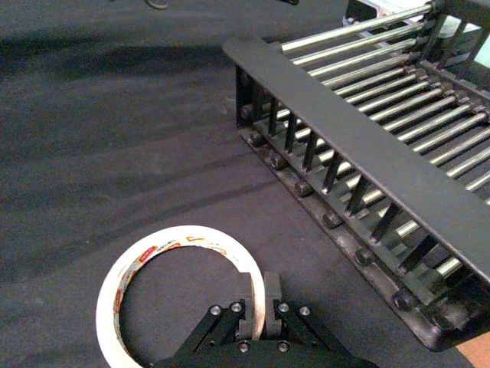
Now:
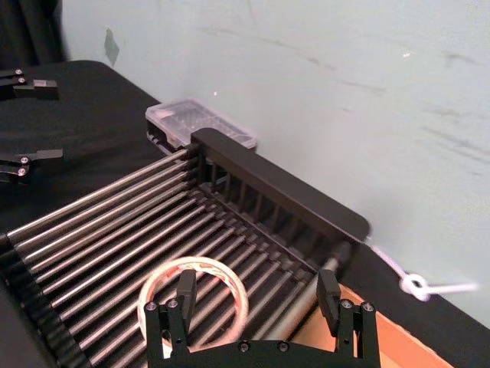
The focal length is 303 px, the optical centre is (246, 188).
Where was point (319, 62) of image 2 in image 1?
out of view
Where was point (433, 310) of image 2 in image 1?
out of view
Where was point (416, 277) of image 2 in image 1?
out of view
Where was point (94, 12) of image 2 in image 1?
out of view
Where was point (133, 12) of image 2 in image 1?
out of view
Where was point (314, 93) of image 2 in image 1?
out of view
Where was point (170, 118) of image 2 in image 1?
out of view
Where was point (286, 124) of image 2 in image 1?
out of view
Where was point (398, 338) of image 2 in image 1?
out of view
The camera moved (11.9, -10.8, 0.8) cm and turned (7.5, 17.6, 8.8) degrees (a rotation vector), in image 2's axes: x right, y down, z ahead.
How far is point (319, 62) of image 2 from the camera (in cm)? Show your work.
Same point in image 1: out of view, so can't triangulate
Depth by eye ≈ 31.5 cm
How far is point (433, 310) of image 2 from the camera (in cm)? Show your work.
Same point in image 1: out of view, so can't triangulate
Depth by eye ≈ 30.7 cm
